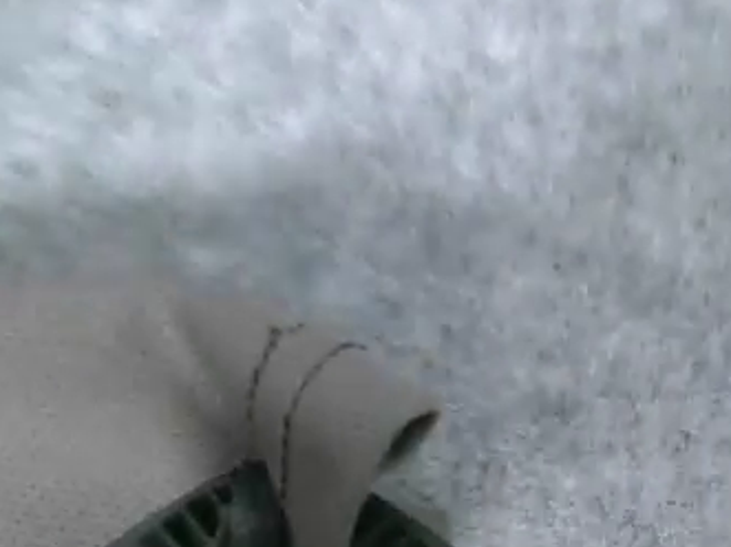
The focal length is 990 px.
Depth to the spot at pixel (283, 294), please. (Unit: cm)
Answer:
16.8
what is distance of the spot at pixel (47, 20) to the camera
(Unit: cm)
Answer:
16.6
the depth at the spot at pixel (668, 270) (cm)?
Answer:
17.4
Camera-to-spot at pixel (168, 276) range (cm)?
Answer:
16.6
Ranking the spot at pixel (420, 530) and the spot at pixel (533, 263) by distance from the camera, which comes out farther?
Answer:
spot at pixel (533, 263)
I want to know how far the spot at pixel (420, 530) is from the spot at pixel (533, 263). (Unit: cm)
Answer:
6.8
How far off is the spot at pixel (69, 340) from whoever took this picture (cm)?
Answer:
14.1
